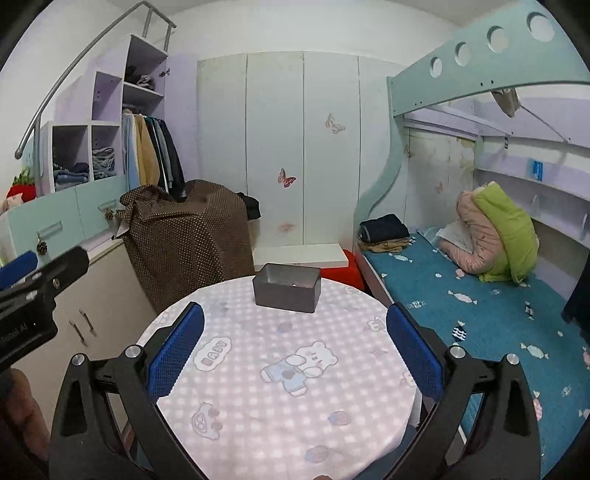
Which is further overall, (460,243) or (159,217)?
(460,243)

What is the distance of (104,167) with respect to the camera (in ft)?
2.67

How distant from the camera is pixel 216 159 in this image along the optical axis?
1.47 m

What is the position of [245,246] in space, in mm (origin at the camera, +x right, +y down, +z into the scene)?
(-273, 34, 1247)

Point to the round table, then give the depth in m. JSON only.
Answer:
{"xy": [280, 406], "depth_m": 0.272}

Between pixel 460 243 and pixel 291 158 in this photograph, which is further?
pixel 291 158

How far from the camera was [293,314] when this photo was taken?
48.7 cm

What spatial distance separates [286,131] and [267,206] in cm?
55.0

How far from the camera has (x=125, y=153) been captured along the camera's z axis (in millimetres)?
893

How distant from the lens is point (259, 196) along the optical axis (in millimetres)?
1575

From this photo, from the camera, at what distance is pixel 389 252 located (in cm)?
139.3

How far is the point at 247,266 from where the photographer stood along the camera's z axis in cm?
126.8

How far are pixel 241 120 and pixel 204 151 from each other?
1.117ft

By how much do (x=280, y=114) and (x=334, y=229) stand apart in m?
0.91

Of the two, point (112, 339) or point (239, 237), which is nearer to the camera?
point (112, 339)

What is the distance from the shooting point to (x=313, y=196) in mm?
1581

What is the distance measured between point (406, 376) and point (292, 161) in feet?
4.71

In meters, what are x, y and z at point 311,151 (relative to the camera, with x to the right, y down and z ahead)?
(0.110, -0.607, 1.471)
